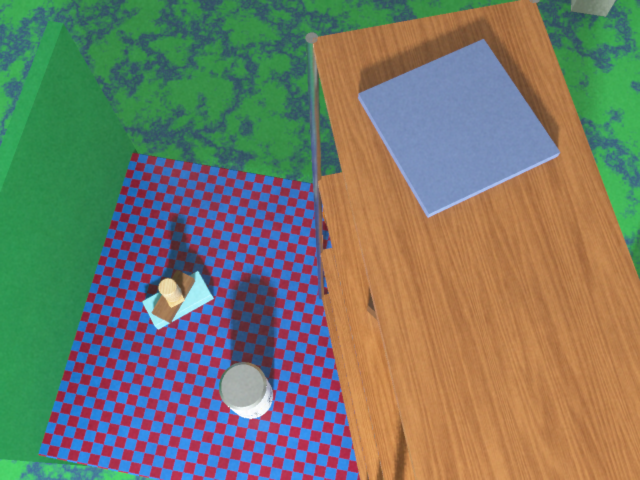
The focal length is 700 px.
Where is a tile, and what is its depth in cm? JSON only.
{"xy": [457, 127], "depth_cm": 44.1}
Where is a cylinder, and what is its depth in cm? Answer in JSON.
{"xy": [170, 290], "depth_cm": 102.5}
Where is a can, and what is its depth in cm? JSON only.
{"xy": [246, 390], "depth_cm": 95.0}
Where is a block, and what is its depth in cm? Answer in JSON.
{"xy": [162, 303], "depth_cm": 107.6}
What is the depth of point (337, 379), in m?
1.074
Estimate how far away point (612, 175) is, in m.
2.185
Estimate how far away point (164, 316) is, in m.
1.069
